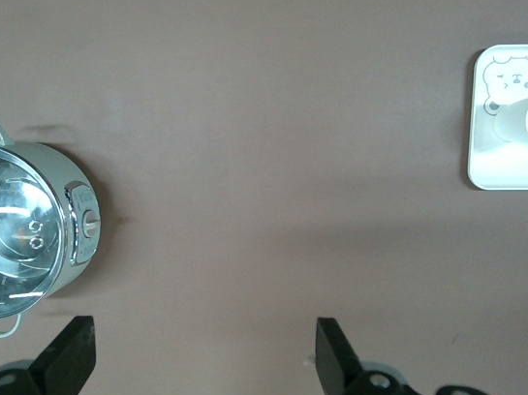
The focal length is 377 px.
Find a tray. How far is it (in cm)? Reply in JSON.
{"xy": [497, 168], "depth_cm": 58.8}
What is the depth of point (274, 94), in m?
0.59
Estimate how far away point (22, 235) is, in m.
0.58
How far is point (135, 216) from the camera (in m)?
0.63
